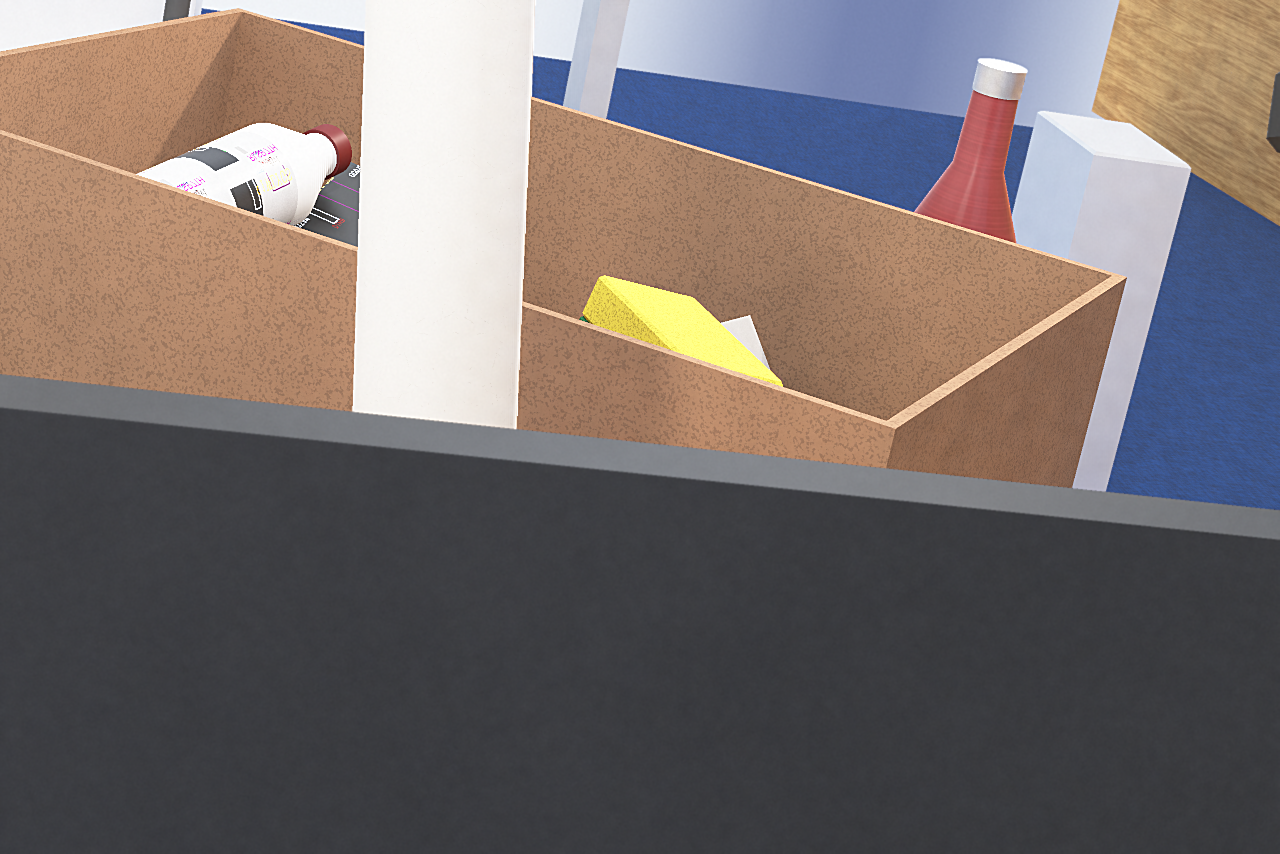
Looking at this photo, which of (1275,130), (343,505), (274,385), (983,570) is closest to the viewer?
(343,505)

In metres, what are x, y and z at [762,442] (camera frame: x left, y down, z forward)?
(-0.057, 0.007, 1.426)

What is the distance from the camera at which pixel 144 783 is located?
0.658 metres

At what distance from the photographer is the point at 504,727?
67.4 centimetres

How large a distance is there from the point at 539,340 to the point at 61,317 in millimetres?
273

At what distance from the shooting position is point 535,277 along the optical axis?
190.0 centimetres

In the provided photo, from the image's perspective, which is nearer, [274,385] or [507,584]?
[507,584]

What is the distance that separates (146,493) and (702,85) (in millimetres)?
5832

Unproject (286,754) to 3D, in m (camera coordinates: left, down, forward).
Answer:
(0.077, 0.071, 0.663)

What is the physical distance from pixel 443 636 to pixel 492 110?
522 mm

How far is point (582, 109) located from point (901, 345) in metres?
2.916

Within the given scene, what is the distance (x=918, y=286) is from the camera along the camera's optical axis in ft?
5.899

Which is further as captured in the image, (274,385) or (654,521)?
(274,385)

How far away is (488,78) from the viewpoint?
1153mm

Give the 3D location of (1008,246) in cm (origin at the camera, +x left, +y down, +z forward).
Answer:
(-21.3, -10.4, 177.0)

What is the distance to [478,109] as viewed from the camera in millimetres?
1154

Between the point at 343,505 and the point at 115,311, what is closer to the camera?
the point at 343,505

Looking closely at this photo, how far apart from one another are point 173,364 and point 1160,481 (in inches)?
121.63

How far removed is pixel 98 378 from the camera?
1571mm

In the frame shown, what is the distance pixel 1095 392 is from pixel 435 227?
0.702 meters

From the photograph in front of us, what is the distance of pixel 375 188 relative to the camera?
3.835 feet

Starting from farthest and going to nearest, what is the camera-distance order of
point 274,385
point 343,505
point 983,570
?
point 274,385, point 983,570, point 343,505

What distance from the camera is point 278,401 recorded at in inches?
60.23
